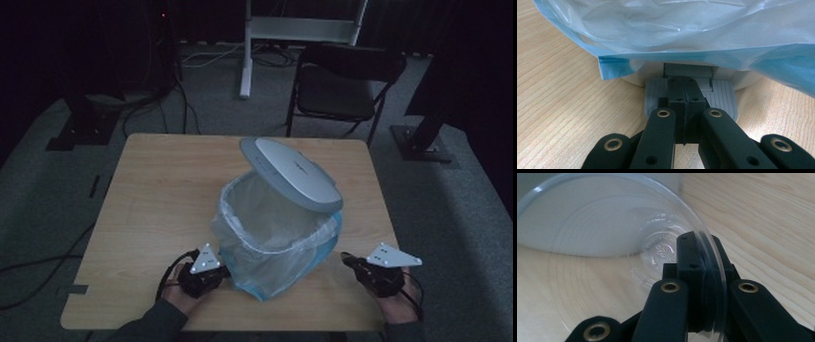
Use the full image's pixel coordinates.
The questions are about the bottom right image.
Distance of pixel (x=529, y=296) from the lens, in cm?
Close to 17.6 centimeters.
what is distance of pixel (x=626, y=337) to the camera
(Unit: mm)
I'd estimate 64 millimeters.
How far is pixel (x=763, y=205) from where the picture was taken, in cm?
That's 25.3 centimeters.
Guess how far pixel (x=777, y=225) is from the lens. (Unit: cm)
23.4 centimeters or so.
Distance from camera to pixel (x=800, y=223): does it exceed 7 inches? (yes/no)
Yes
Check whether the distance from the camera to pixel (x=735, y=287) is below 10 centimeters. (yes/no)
Yes
